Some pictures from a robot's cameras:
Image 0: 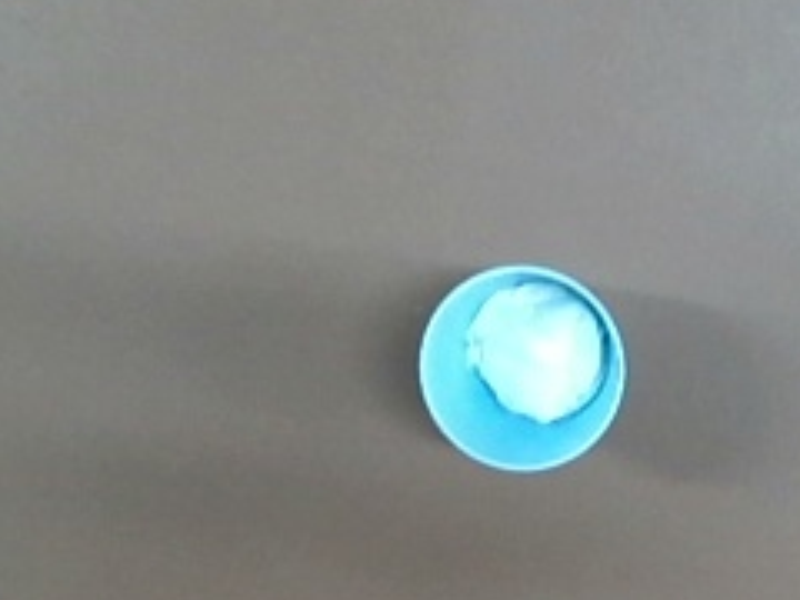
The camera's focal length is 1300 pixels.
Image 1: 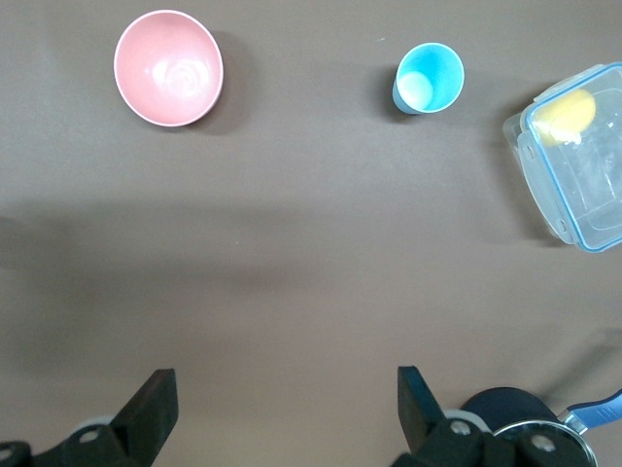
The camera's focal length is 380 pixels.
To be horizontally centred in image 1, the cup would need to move left.
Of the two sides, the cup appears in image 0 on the right.
